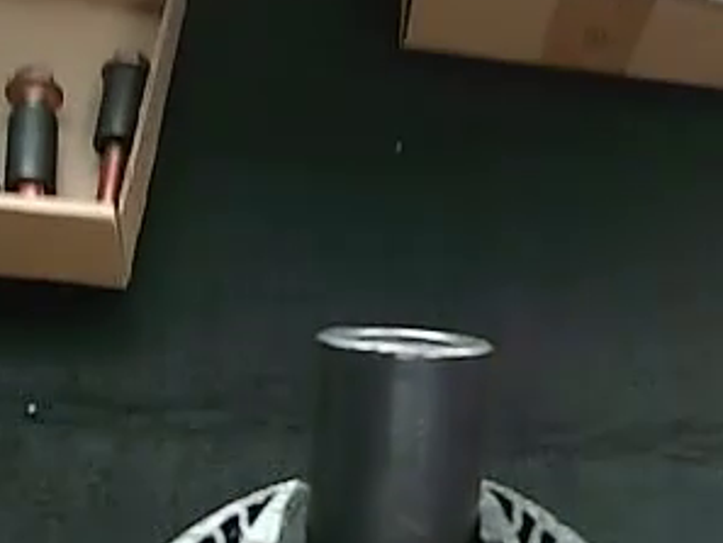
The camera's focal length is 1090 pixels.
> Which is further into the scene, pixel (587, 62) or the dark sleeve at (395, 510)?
pixel (587, 62)
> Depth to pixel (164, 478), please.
36.3 cm
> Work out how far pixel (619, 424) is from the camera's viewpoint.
39.2 cm
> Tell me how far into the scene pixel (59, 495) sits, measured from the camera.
35.6 cm
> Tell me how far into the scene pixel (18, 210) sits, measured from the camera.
37.5 cm
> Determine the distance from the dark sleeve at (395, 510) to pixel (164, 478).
26.1 cm
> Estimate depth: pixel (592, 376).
40.4 cm
